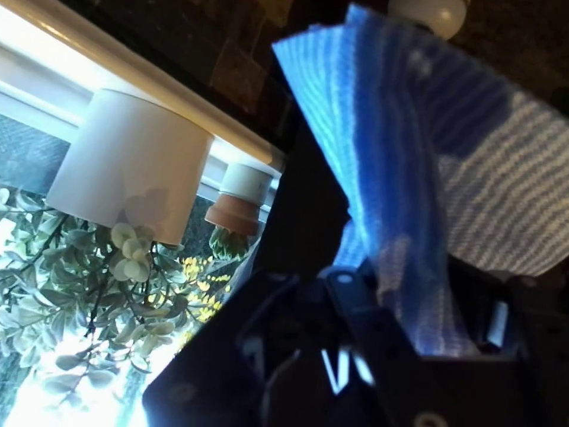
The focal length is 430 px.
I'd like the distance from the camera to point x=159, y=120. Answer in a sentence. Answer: Point x=159, y=120 lies at roughly 30.6 centimeters from the camera.
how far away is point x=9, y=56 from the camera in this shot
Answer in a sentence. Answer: The distance from the camera to point x=9, y=56 is 30.0 centimeters.
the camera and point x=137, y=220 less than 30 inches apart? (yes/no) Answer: Yes.
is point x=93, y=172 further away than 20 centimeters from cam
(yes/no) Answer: Yes.
